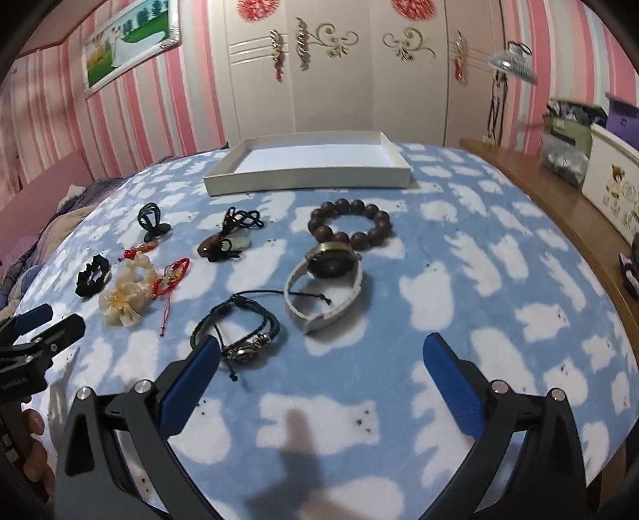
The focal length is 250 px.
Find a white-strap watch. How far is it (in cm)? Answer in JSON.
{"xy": [329, 259], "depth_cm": 20.7}
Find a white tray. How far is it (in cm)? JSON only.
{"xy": [314, 159], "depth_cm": 46.3}
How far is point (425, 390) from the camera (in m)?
0.14
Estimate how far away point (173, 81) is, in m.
1.34
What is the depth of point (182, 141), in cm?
172.9
